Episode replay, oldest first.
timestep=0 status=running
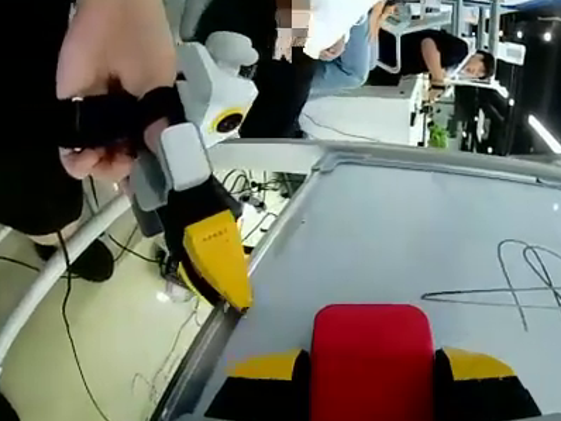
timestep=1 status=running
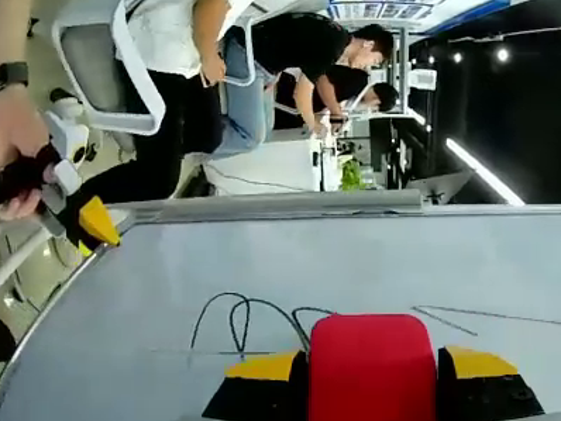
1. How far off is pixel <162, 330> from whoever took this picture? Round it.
roughly 6 inches
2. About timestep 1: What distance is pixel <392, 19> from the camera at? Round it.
roughly 129 inches
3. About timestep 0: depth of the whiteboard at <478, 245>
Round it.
roughly 6 inches
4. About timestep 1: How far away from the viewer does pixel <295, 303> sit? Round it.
roughly 6 inches
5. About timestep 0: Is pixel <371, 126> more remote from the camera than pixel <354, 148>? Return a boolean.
true
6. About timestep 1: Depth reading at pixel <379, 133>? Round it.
roughly 182 inches
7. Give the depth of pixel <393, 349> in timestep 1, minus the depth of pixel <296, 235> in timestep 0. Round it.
-4 inches
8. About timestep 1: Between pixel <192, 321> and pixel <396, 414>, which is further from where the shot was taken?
pixel <192, 321>
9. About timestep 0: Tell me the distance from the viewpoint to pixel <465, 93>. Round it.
roughly 152 inches
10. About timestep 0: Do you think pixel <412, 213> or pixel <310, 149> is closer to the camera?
pixel <412, 213>
